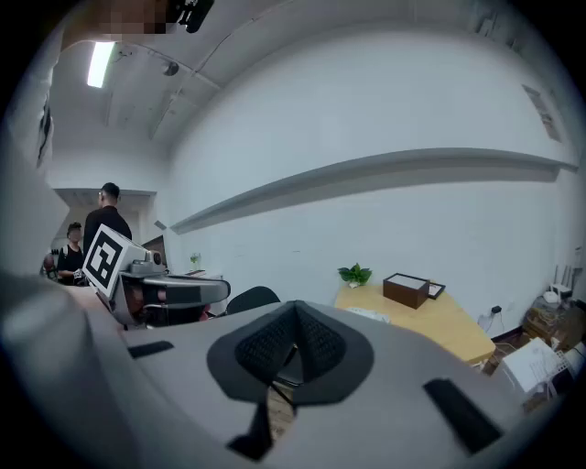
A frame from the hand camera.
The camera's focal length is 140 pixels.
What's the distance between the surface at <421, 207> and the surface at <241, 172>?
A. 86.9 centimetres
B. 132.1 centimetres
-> B
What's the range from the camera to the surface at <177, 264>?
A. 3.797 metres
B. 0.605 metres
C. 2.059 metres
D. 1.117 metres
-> C
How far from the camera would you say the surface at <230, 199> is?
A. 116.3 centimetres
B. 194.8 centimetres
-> A
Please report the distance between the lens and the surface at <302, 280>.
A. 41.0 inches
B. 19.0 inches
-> A
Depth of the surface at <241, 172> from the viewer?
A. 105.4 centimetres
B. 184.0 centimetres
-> A
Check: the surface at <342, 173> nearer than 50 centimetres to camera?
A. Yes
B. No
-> B
